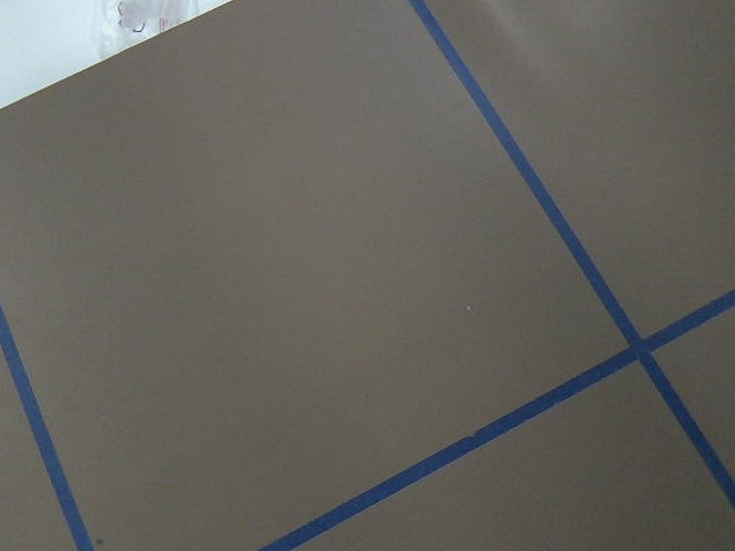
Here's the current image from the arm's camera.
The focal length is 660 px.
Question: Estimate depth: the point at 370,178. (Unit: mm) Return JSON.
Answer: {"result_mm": 496}

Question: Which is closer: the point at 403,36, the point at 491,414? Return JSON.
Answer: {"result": "point at 491,414"}

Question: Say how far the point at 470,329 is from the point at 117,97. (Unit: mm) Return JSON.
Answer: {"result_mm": 335}

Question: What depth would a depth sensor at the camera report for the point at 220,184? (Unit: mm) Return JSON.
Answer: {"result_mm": 503}

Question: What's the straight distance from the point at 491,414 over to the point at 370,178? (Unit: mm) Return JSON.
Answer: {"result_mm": 196}

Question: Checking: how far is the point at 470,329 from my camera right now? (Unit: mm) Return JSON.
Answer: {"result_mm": 461}

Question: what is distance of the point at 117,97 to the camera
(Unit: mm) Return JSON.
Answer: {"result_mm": 528}

